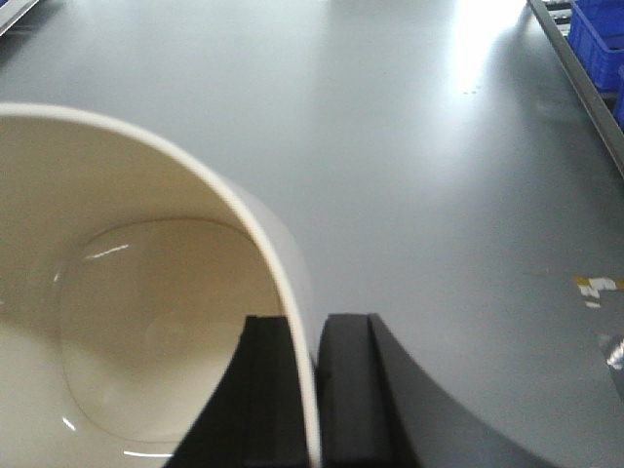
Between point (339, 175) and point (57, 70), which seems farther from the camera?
point (57, 70)

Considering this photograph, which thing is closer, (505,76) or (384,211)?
(384,211)

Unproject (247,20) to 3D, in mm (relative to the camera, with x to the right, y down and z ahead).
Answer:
(-355, -1077, 2670)

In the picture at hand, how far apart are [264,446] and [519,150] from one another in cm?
180.9

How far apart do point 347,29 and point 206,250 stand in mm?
2600

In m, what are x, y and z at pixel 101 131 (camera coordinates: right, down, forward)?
(-0.053, -0.022, 0.123)

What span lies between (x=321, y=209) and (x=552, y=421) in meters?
0.85

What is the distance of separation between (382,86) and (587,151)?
2.808 ft

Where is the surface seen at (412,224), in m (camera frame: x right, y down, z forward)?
(0.308, 0.023, 1.475)

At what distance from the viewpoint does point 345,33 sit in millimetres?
2527

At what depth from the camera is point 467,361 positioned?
115.2 cm

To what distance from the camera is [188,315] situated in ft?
0.58

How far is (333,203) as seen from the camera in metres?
1.59

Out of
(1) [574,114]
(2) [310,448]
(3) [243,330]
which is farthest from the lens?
(1) [574,114]

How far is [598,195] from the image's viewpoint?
1.56m

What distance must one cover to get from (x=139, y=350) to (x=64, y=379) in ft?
0.09

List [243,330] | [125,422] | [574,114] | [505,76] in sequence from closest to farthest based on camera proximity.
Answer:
[243,330], [125,422], [574,114], [505,76]

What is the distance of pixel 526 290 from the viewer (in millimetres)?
1290

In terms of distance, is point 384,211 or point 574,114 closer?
point 384,211

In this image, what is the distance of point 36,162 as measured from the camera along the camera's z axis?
13.7 cm

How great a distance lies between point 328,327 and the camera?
0.347 ft

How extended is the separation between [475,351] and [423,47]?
169.4 centimetres

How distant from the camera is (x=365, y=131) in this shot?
6.251ft
